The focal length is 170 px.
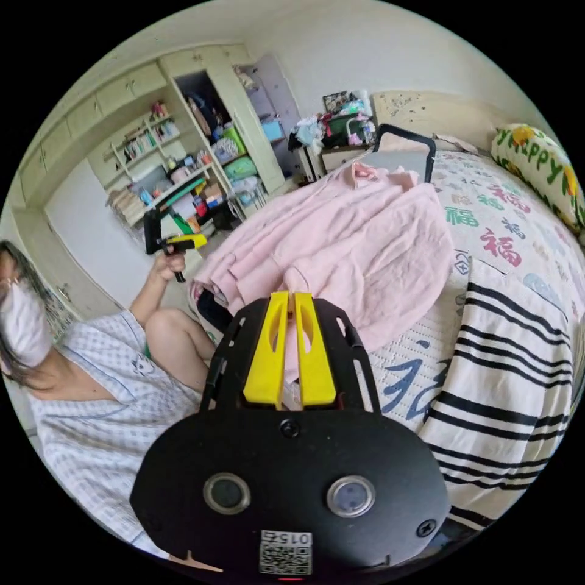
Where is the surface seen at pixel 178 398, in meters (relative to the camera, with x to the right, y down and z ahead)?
(-0.351, 0.311, 0.394)

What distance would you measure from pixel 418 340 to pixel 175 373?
667 millimetres

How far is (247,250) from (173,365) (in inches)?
17.90

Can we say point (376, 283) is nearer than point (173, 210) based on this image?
Yes

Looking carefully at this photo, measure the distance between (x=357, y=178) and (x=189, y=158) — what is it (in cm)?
244.7

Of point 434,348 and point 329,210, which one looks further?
point 329,210

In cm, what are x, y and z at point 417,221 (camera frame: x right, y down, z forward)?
(27.8, -16.7, 30.3)

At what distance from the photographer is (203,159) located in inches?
63.01

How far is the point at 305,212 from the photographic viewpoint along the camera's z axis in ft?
1.695

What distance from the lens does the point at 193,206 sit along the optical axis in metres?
1.995

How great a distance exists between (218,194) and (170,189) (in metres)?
0.657

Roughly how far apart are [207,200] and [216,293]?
222.1cm

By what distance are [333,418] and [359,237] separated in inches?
13.49

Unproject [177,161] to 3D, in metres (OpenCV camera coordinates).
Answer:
(-1.645, -1.887, 1.622)

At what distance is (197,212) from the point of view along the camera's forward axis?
2.120m

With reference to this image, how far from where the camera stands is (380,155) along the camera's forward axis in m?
0.920

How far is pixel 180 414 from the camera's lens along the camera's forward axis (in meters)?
0.349

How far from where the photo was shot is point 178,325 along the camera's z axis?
0.493m

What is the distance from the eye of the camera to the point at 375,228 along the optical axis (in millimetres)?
334

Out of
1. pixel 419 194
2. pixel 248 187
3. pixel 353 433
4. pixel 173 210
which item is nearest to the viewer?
pixel 353 433

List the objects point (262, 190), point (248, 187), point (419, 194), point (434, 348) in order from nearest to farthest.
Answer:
point (434, 348) < point (419, 194) < point (248, 187) < point (262, 190)

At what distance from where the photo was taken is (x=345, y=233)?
13.56 inches

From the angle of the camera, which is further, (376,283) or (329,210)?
(329,210)
